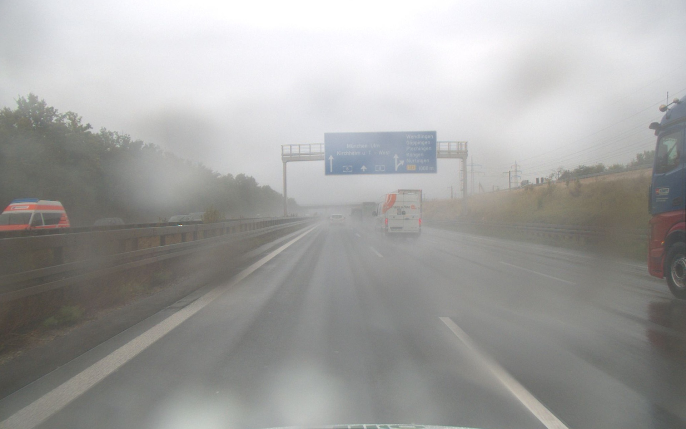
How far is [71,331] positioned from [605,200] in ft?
125

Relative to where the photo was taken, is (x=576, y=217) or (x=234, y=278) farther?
(x=576, y=217)

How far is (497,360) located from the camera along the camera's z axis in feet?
20.1

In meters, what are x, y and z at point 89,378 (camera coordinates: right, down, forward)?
(-2.40, 1.47, 5.33)

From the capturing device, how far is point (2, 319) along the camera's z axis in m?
6.70

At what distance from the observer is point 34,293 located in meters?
7.37

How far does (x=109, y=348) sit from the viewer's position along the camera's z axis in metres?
6.35

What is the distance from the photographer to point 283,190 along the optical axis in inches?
2618

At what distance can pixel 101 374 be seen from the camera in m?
5.41

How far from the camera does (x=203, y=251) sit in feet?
57.1

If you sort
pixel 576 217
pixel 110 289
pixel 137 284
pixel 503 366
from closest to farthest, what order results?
pixel 503 366 < pixel 110 289 < pixel 137 284 < pixel 576 217

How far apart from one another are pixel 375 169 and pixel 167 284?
5526 centimetres

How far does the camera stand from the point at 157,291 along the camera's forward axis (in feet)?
36.3

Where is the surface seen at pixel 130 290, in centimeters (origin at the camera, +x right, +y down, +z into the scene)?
(-375, 131, 994)

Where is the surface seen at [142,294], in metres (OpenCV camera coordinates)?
(-3.92, 1.51, 10.94)

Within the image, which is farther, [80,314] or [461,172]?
[461,172]

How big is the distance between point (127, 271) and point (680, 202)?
10.6 metres

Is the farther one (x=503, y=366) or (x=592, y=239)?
(x=592, y=239)

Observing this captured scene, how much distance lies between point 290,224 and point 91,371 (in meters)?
61.1

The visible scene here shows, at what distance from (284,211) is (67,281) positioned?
191 ft

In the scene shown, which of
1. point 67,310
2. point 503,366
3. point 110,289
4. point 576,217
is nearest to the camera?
point 503,366

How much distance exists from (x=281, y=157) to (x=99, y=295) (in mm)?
57037

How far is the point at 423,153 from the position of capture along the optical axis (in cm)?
6681
